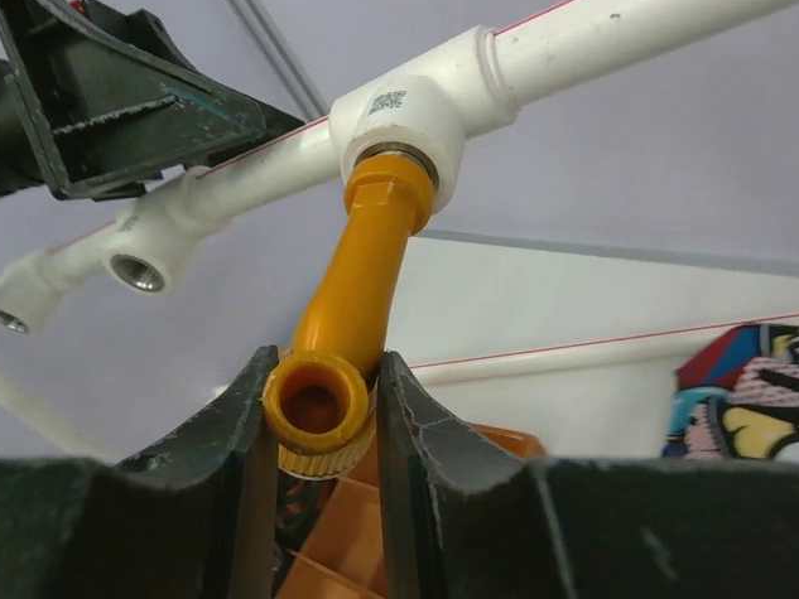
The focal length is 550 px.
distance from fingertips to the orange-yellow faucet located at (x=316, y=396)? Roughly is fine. about 0.04 m
